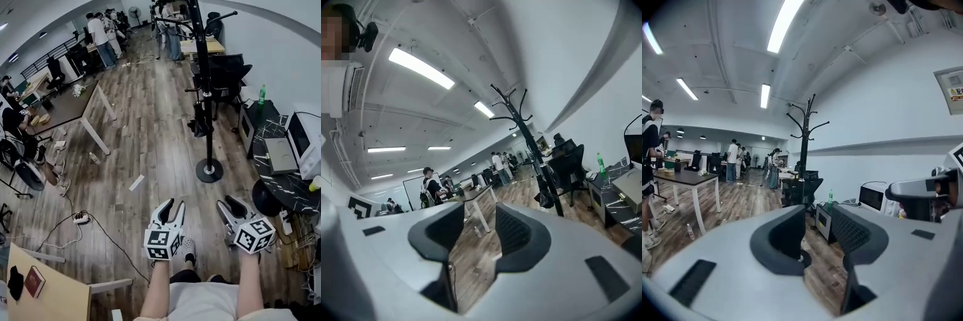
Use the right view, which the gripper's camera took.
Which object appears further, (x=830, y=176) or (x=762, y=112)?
(x=762, y=112)

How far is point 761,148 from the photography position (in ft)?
16.007

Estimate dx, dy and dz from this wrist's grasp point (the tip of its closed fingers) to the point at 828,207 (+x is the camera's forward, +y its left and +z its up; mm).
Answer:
(1166, -334, -651)

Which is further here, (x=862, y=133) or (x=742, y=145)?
(x=742, y=145)

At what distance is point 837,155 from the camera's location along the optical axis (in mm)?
1796

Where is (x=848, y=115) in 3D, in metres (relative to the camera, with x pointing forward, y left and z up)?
(1.427, -0.783, 0.789)

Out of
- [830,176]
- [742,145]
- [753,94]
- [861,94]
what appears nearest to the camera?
[861,94]

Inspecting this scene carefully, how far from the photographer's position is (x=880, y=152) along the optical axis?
1000 mm

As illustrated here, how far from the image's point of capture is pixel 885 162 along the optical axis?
92.6 centimetres

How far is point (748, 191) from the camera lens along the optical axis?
9.506 feet

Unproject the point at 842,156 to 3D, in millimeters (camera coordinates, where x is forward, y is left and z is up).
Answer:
(1677, -747, 77)

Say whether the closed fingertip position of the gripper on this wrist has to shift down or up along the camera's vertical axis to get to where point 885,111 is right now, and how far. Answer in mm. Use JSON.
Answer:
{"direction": "up", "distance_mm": 674}

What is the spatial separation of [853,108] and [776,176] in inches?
129.63

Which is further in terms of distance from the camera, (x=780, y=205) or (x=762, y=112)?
(x=762, y=112)

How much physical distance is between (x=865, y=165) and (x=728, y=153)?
4709mm

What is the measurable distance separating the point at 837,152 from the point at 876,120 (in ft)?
3.169

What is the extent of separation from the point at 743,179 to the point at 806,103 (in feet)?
13.637

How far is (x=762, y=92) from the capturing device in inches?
85.22

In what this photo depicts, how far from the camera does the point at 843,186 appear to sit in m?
1.554

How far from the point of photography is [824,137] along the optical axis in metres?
2.070

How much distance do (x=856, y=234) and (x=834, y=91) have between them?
8.324ft

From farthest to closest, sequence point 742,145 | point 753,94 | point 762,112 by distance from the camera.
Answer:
point 742,145
point 762,112
point 753,94

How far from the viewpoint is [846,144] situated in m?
1.445

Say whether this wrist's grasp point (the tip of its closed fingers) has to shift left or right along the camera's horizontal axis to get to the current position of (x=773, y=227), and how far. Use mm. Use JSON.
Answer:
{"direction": "left", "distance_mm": 47}

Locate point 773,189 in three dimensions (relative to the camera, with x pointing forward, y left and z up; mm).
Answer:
(3548, 1106, -1088)

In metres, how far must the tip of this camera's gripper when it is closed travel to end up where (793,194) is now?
0.732

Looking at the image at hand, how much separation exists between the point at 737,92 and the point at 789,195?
155.54 inches
